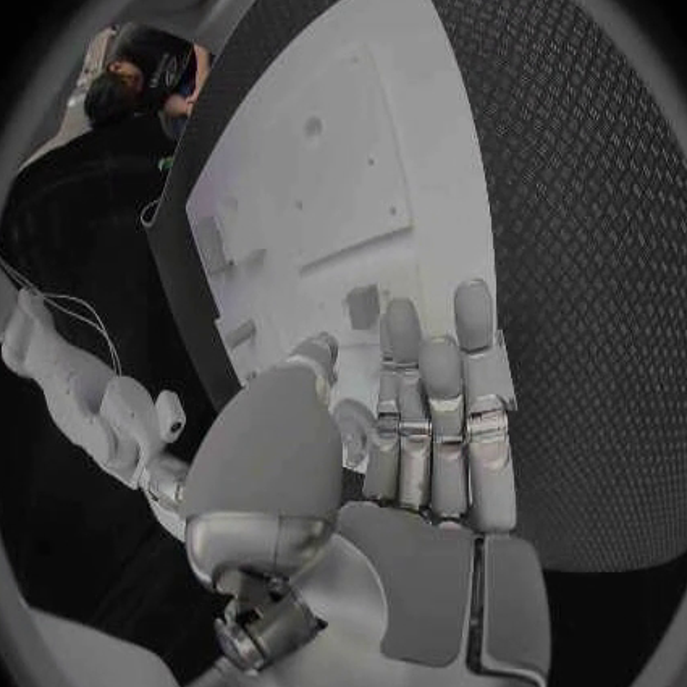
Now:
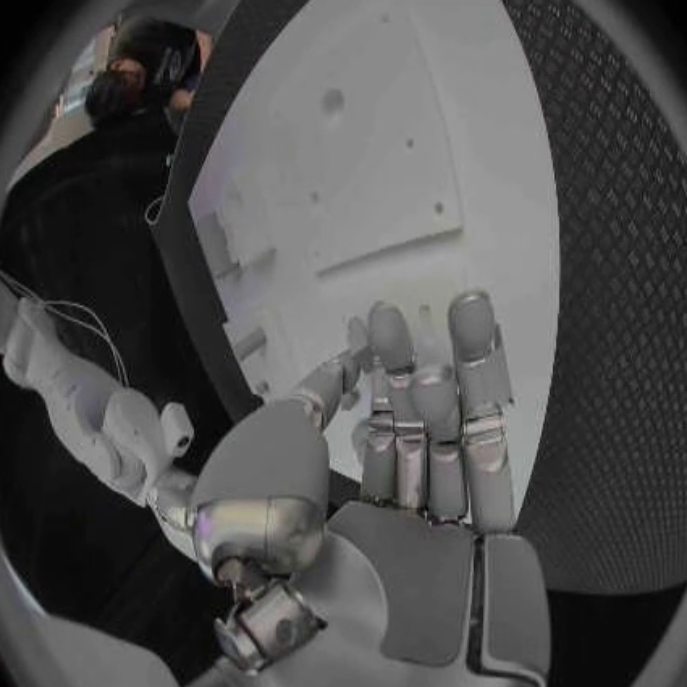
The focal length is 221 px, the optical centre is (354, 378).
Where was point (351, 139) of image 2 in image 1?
[326, 159]
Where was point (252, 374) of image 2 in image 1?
[241, 362]
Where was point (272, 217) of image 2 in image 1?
[262, 221]
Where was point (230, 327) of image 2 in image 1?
[222, 321]
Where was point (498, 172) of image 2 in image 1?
[439, 179]
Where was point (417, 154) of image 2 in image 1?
[376, 170]
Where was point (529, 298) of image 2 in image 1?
[470, 280]
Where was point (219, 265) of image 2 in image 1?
[213, 264]
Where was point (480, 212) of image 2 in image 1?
[426, 213]
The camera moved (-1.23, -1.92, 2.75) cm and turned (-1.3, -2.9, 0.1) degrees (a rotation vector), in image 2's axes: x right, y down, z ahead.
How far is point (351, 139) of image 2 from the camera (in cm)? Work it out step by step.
In image 1: (326, 159)
Lens distortion: too large to triangulate
Depth ≈ 9.8 cm
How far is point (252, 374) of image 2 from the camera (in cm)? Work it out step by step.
In image 1: (241, 362)
Lens distortion: too large to triangulate
Depth ≈ 32.5 cm
